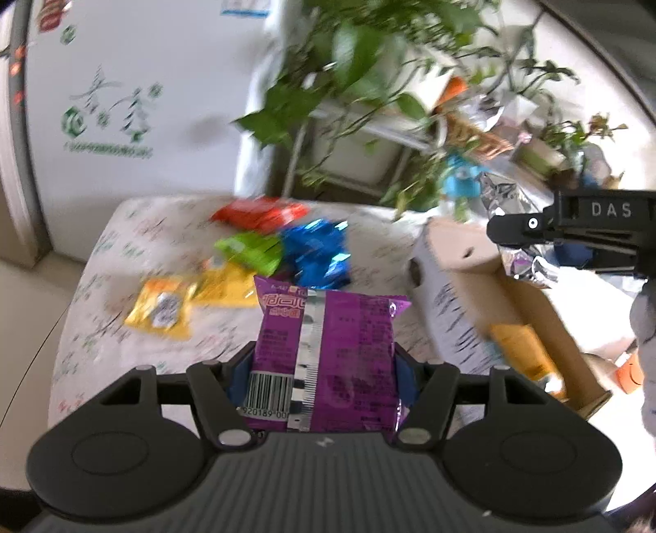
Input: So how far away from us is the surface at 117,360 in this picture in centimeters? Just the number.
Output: 21.4
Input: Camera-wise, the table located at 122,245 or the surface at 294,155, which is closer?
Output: table located at 122,245
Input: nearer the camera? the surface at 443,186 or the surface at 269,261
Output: surface at 269,261
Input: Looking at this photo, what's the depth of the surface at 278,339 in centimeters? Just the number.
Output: 13.0
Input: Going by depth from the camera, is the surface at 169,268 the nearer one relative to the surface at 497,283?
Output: yes
